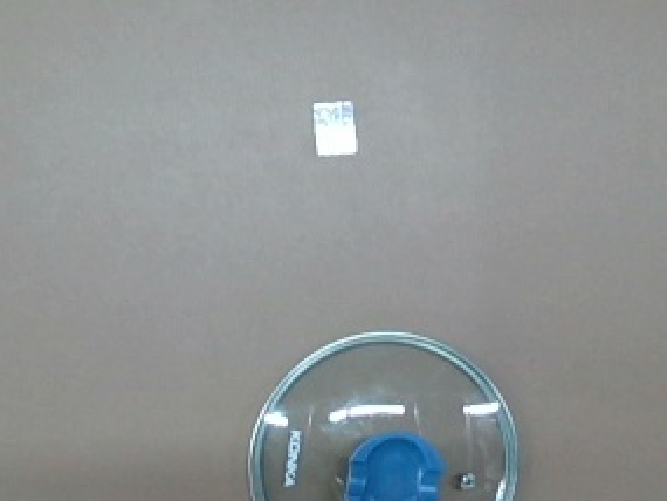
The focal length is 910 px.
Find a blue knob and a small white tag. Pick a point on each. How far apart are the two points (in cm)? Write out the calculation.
Blue knob: pixel (394, 485), depth ≈ 54.1 cm
Small white tag: pixel (335, 139), depth ≈ 55.7 cm
Gap in the image plane ≈ 21.3 cm
Depth gap = 55.7 - 54.1 = 1.6 cm
Straight-line distance = sqrt(gap in the image plane^2 + depth gap^2) = sqrt(21.3^2 + 1.6^2) = 21.4 cm
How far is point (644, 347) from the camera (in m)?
0.579
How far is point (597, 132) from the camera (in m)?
0.562
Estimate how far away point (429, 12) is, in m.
0.550
